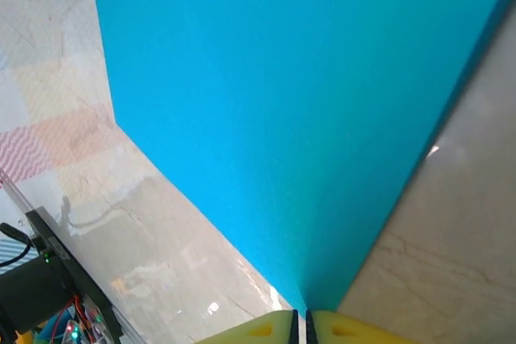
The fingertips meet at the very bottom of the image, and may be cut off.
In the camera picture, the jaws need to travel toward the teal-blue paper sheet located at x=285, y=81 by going up.
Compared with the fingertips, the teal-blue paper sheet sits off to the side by 0.3 cm left.
